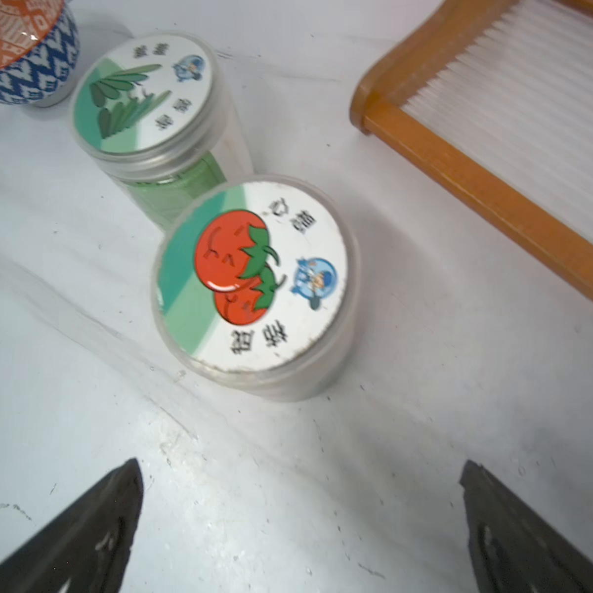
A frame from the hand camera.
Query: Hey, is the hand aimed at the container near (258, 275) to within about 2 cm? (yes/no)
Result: No.
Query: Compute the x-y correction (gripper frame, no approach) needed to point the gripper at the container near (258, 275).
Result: It's 1.6 cm to the left and 3.9 cm up.
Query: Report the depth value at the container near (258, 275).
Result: About 12.5 cm from the camera.
